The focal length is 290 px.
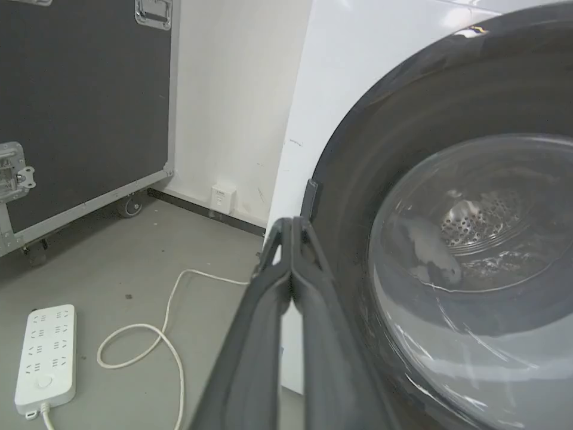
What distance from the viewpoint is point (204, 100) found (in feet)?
3.413

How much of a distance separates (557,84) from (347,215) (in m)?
0.262

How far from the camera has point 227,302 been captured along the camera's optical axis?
33.01 inches

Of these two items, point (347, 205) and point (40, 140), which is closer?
point (347, 205)

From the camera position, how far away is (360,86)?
1.148 ft

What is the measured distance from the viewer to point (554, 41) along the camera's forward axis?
23.1 cm

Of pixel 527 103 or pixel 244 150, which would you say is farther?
pixel 244 150

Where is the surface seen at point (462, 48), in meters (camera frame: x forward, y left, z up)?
(0.265, -0.168, 0.159)

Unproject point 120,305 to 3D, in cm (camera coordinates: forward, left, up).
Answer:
(77.0, 43.2, -23.5)

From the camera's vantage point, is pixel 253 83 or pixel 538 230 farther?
pixel 253 83

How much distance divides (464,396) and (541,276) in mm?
233

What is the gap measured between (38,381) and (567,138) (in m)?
0.904

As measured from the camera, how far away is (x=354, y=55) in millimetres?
338

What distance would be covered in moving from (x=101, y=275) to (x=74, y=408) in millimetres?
391

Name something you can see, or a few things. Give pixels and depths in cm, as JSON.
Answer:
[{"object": "door", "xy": [482, 178], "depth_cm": 36.8}]

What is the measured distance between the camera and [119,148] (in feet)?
2.950

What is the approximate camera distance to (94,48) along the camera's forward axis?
2.328 ft

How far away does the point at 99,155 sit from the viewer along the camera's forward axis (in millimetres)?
843
